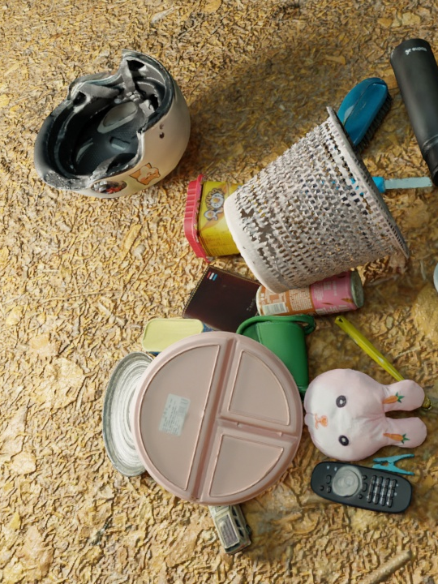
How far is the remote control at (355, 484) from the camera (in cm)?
95.0
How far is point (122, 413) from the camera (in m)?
1.059
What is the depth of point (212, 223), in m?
1.087
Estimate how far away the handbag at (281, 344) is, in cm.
104.2
